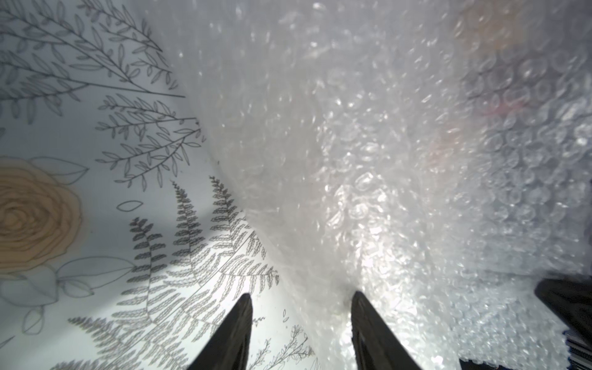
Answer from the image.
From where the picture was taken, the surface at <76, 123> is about 3.3 inches away.
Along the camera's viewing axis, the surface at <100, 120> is 3.5 inches out.
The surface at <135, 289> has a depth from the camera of 3.9 inches.
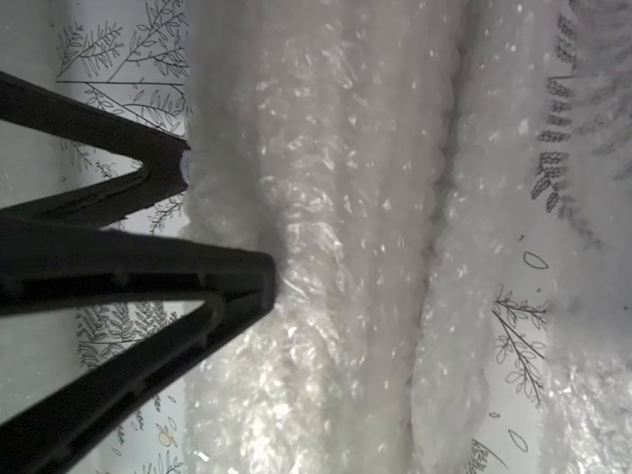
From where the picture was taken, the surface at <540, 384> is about 5.4 inches away.
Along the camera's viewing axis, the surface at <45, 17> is 10.6 inches out.
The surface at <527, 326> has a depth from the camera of 5.5 inches.
